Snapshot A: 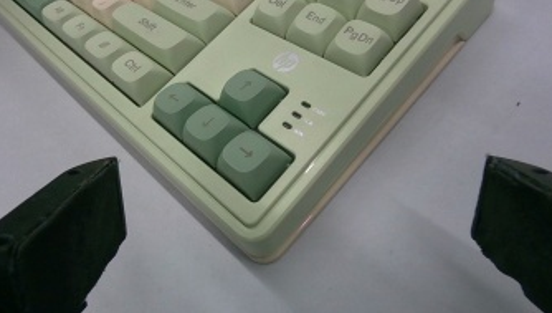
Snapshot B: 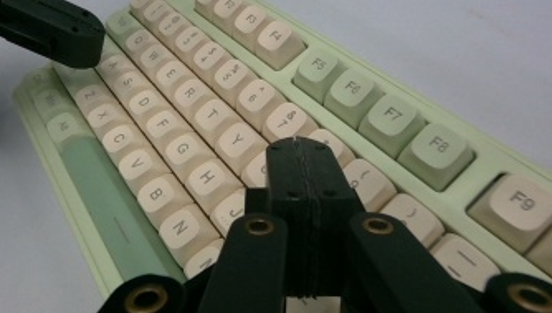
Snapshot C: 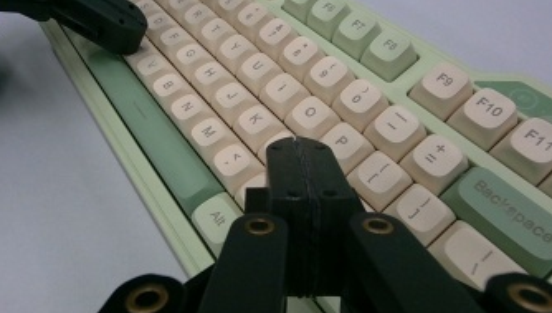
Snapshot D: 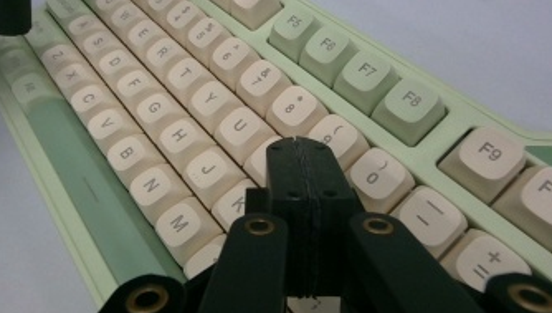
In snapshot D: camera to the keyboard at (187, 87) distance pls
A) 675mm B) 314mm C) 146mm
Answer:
C) 146mm
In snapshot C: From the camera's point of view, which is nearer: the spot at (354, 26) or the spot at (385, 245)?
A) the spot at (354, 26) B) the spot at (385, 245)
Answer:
B) the spot at (385, 245)
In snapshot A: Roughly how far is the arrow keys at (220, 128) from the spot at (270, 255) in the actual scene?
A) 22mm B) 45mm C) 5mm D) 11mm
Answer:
B) 45mm
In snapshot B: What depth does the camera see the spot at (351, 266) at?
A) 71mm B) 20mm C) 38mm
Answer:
A) 71mm
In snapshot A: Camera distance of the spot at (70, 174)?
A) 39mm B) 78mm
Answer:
B) 78mm
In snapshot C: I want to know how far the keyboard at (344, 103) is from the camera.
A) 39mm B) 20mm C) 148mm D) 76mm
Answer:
C) 148mm
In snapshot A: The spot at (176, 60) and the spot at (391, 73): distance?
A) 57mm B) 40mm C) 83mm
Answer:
C) 83mm
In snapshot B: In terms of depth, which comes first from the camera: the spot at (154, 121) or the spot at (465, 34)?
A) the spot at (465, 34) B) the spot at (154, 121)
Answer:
B) the spot at (154, 121)
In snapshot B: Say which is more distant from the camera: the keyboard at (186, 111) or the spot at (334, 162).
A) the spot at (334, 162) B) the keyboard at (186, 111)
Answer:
B) the keyboard at (186, 111)
